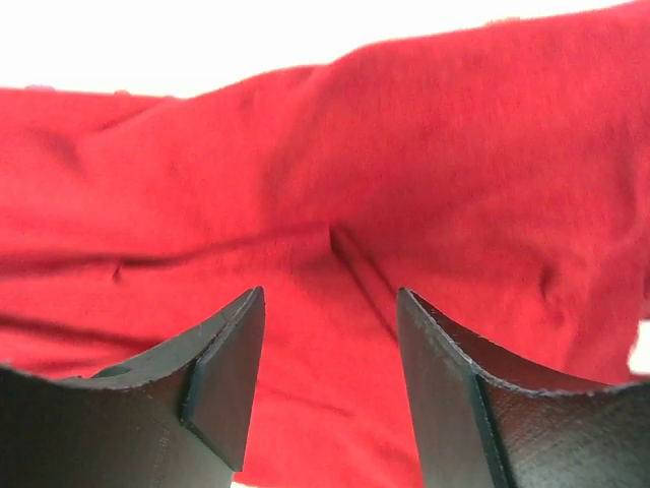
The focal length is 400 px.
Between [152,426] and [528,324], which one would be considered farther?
[528,324]

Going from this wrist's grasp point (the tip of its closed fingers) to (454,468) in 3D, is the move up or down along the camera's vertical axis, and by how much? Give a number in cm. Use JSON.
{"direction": "down", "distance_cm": 2.7}

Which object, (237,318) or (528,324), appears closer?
(237,318)

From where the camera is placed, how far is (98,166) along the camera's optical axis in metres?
0.167

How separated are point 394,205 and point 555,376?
3.85 inches

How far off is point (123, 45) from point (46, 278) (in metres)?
0.132

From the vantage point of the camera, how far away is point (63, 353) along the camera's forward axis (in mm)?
229

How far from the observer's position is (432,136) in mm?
138

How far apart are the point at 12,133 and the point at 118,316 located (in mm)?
102

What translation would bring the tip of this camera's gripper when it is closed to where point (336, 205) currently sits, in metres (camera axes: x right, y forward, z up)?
(0.003, 0.014, 0.036)

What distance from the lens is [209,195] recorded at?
16.7 centimetres

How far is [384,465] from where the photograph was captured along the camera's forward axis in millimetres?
223

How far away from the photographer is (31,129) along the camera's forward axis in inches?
6.77

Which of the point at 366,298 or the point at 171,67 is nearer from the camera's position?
the point at 171,67

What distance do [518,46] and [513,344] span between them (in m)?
0.116

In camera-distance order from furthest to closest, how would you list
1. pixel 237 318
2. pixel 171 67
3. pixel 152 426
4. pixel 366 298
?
pixel 366 298 → pixel 171 67 → pixel 237 318 → pixel 152 426

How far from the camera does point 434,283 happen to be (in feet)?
0.574

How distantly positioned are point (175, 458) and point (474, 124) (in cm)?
12.7

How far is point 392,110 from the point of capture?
0.442ft

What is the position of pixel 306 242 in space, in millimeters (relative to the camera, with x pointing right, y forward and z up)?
(-12, 177, 4)

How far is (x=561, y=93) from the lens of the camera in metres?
0.127

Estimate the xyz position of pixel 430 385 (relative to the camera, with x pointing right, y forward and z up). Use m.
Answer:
(0.025, 0.102, -0.035)

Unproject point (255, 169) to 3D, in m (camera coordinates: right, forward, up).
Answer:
(-0.030, 0.156, 0.032)

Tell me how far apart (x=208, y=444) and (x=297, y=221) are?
0.102 meters

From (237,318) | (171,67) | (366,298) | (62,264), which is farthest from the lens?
(62,264)

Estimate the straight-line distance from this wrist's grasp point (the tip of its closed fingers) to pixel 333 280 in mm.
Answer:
35

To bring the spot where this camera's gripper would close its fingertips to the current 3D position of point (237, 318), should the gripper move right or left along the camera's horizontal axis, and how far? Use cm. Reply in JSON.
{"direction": "left", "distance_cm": 2.6}
